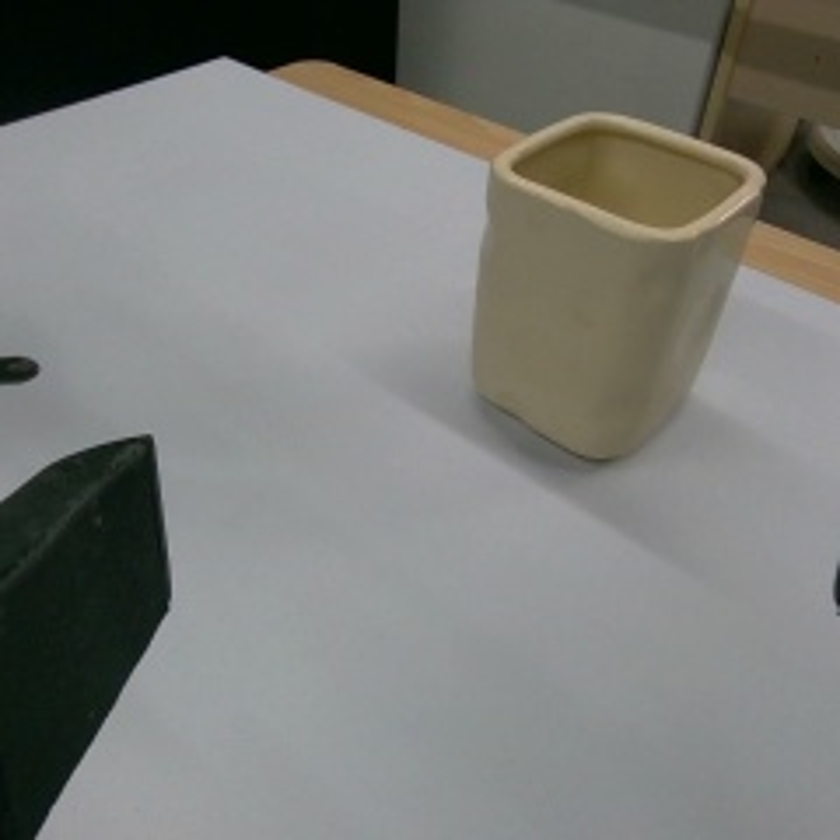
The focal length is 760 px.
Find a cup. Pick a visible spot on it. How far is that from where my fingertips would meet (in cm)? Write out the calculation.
Where the fingertips would meet: pixel (492, 463), depth ≈ 11.2 cm
Cup: pixel (607, 278), depth ≈ 24.8 cm
Forward = object depth − fingertip depth = 24.8 − 11.2 = 13.6 cm
Right of the fingertips ≈ 4.8 cm
Down from the fingertips ≈ -5.3 cm
Straight-line distance = √(forward² + right² + down²) = √(13.6² + 4.8² + (-5.3)²) = 15.4 cm
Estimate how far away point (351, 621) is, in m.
0.255
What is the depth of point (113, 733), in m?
0.224
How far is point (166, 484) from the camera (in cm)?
29.6
